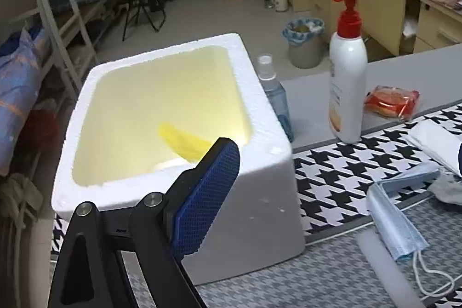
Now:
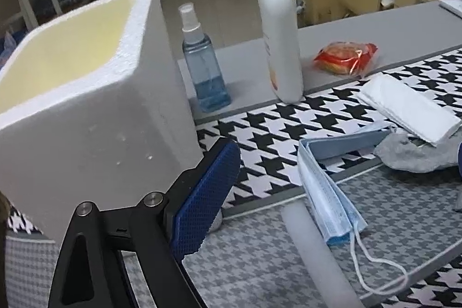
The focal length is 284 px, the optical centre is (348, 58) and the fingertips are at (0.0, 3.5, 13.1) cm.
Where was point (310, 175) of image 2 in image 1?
[380, 208]
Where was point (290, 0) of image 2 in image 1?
[365, 61]
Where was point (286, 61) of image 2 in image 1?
[354, 111]
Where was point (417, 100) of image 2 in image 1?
[454, 142]
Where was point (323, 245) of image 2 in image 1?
[392, 262]
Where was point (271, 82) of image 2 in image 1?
[331, 124]
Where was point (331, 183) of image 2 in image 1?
[401, 214]
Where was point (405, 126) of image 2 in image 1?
[445, 164]
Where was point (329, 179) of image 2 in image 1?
[399, 211]
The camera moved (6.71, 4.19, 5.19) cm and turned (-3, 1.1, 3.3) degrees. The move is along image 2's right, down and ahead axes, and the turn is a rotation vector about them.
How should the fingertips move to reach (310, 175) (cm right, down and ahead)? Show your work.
In image 1: (380, 208)
Lens distortion: too large to triangulate
Estimated depth ≈ 21.0 cm
Right of the camera ≈ -3.0 cm
Down from the camera ≈ 9.2 cm
Offset = (right, down, depth) - fingertips = (-3.0, 9.2, 21.0) - (0.0, 3.5, 13.1) = (-3.0, 5.7, 7.9) cm
Between the fingers? no
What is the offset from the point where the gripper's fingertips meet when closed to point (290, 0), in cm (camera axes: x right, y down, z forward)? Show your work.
In image 1: (365, 61)
Lens distortion: small
Corrected for the turn = (365, 61) rotated by (3, -1.1, -3.3) degrees = (359, 45)
Parallax in x = 359 - 290 = 69 px
Pixels from centre = 359 - 348 = 11 px
Depth = (focal length * move right - pixels from centre * move ahead) / parallax = (284 * 6.71 - 11 * 5.19) / 69 = (1905.64 - 57.09) / 69 = 1848.55 / 69 = 26.8 cm
Right of the camera ≈ -5.7 cm
Down from the camera ≈ -5.7 cm
Offset = (right, down, depth) - fingertips = (-5.7, -5.7, 26.8) - (0.0, 3.5, 13.1) = (-5.7, -9.2, 13.7) cm
Between the fingers? no
